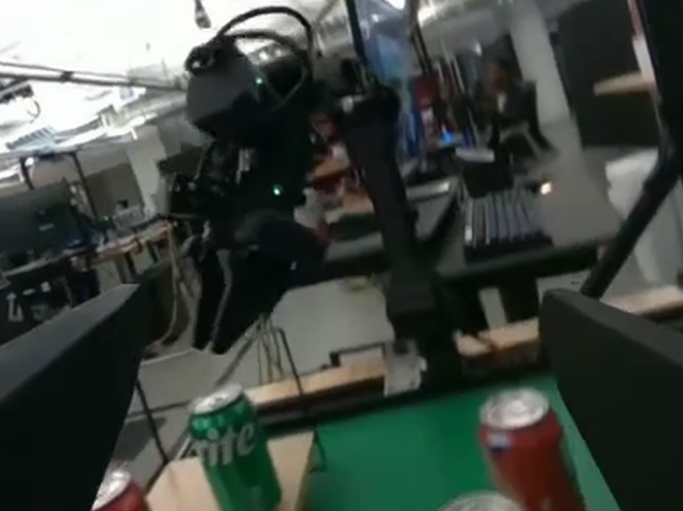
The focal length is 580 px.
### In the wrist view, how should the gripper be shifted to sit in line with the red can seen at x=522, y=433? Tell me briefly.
163mm to the right and 252mm down in the tool frame.

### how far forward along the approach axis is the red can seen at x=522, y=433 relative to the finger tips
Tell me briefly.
Roughly 254mm ahead of the tips.

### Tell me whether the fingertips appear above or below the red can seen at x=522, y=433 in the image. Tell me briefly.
The fingertips appear above the red can seen at x=522, y=433 in the image.

